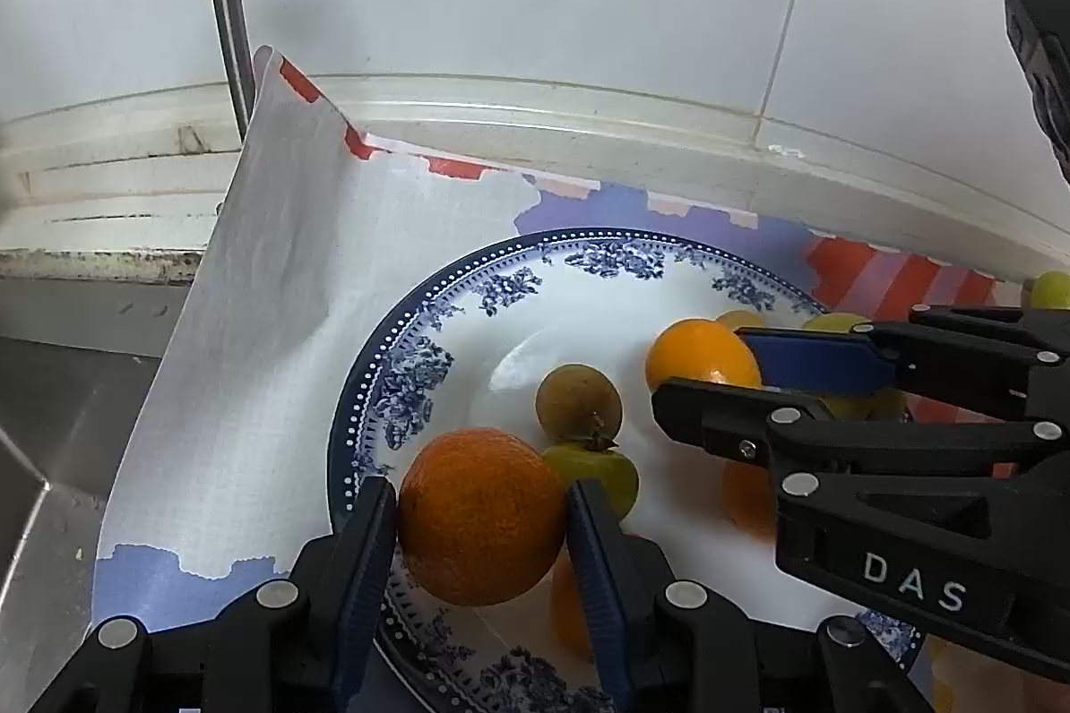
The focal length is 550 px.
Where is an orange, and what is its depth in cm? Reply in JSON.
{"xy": [478, 502], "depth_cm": 10.9}
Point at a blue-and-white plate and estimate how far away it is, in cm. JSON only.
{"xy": [464, 352], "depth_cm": 19.4}
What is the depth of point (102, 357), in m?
0.221
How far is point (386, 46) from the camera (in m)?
0.234
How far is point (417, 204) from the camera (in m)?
0.233
